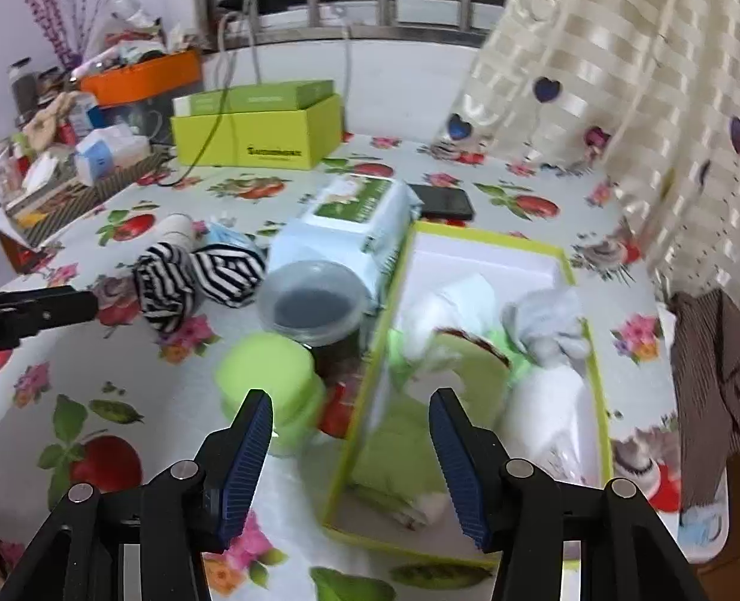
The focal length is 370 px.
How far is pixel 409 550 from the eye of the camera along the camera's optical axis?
151 mm

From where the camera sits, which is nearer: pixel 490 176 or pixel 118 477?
pixel 118 477

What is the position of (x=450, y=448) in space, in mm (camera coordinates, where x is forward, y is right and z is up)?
(95, 23, -41)

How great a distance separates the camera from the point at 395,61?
1.779ft

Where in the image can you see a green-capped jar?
[267, 381]

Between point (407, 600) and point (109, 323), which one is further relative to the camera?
point (109, 323)

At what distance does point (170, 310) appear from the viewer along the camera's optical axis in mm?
276

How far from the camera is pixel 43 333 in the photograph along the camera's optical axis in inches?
10.62

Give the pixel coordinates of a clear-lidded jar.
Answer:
(314,308)

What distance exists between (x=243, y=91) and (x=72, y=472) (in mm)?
532

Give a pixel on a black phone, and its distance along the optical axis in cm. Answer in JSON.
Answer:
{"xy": [445, 201], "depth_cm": 44.1}

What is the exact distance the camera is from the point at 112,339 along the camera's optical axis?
0.891 feet

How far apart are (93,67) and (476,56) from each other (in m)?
0.785

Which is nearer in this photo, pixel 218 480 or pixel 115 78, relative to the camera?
pixel 218 480

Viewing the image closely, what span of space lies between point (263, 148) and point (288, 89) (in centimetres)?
10.7

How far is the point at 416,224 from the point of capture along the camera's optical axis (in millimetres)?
347

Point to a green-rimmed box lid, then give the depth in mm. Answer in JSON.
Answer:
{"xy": [559, 257], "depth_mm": 325}

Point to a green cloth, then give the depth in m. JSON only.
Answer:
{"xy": [402, 434], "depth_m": 0.189}

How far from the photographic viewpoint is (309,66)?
596 millimetres

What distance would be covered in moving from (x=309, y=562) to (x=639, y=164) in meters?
0.674

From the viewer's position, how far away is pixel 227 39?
0.605 metres

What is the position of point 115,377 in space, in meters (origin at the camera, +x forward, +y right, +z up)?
(0.242, -0.205, -0.063)
